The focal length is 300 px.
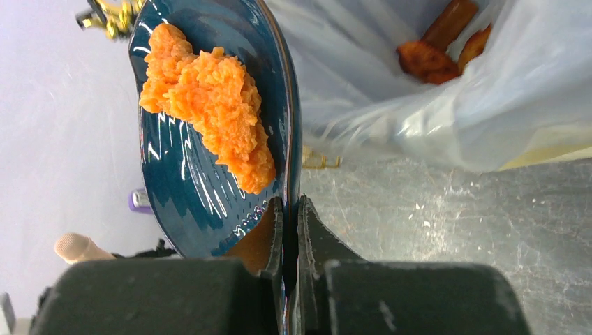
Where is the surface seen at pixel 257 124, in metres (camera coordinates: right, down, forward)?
(-0.019, -0.022, 0.154)

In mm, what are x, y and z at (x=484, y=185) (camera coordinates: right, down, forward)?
(222, 20, 348)

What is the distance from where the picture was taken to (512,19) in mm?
114

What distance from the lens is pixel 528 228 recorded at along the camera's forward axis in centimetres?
31.9

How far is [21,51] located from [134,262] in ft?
2.573

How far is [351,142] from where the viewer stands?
0.502 ft

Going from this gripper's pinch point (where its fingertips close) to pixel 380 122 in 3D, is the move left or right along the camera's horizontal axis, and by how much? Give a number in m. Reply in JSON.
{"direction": "right", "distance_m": 0.042}

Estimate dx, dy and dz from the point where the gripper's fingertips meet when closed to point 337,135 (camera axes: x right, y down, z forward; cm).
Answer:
(2.4, -3.5, 1.1)

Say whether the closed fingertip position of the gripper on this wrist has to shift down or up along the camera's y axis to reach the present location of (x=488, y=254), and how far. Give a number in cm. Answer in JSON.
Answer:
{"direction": "down", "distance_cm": 8.2}

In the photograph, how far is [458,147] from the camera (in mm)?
132

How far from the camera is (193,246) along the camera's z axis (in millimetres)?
196

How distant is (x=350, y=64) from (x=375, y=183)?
0.747 ft

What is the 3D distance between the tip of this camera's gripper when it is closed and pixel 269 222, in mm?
45

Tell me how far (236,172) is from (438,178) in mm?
318

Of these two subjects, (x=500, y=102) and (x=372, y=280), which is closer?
(x=372, y=280)

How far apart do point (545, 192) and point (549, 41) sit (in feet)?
0.923

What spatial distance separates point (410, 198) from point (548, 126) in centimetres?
28.9

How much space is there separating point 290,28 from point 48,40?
61.9 cm

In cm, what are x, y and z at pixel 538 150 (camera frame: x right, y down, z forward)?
(13.1, -0.9, 16.0)

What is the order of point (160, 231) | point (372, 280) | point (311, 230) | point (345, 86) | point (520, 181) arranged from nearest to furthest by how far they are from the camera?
1. point (372, 280)
2. point (311, 230)
3. point (345, 86)
4. point (520, 181)
5. point (160, 231)

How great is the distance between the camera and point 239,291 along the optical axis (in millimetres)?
36

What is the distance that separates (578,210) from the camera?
29.2 cm

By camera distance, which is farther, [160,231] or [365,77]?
[160,231]

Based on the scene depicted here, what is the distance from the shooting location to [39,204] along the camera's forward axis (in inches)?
25.33

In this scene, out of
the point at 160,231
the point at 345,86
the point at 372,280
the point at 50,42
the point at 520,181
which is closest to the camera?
the point at 372,280

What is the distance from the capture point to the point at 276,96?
0.144 metres

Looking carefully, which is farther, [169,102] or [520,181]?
[520,181]
